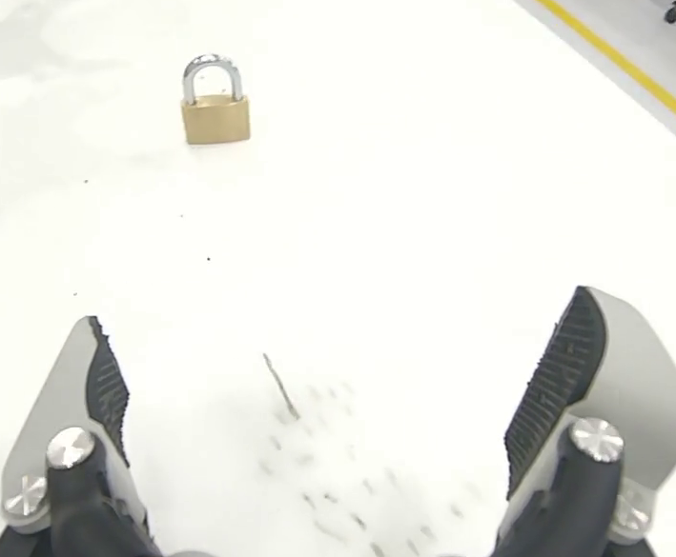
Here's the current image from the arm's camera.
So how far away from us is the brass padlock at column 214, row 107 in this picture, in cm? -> About 30.3 cm from the camera.
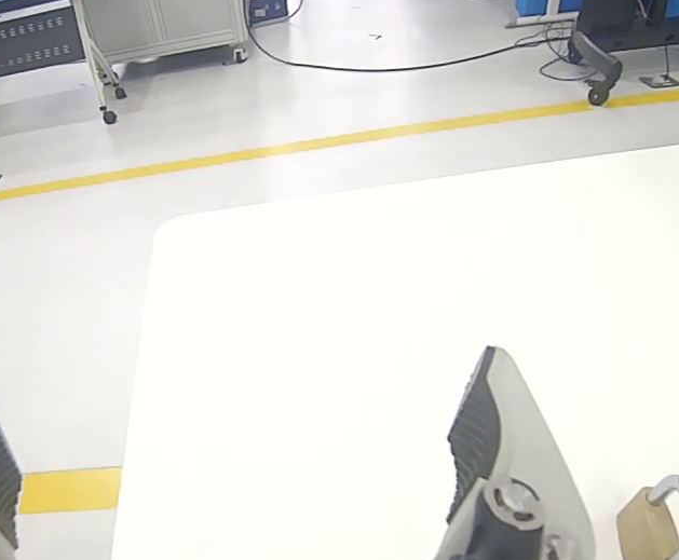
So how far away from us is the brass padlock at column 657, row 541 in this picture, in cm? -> About 26.4 cm from the camera.
